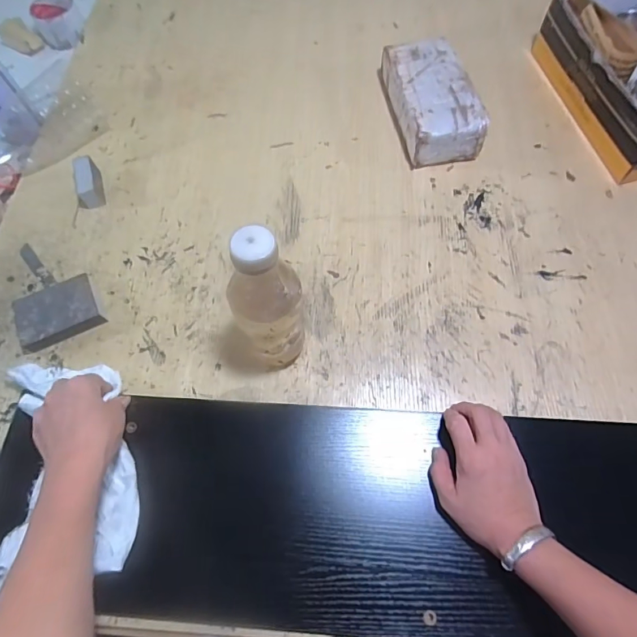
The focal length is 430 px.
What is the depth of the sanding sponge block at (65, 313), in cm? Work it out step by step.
Endpoints: (16, 331), (94, 298)
Real size ≈ 11.0 cm
Size in pixels = √((94 − 16)² + (331 − 298)²) = 85 px
Depth = focal length × real size / size in pixels = 430 × 11.0 / 85 = 55.6 cm
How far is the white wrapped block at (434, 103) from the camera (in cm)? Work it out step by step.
Endpoints: (415, 41), (457, 162)
Real size ≈ 19.8 cm
Size in pixels = √((457 − 415)² + (162 − 41)²) = 128 px
Depth = focal length × real size / size in pixels = 430 × 19.8 / 128 = 66.5 cm
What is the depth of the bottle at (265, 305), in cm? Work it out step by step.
Endpoints: (242, 226), (288, 365)
Real size ≈ 15.2 cm
Size in pixels = √((288 − 242)² + (365 − 226)²) = 146 px
Depth = focal length × real size / size in pixels = 430 × 15.2 / 146 = 44.8 cm
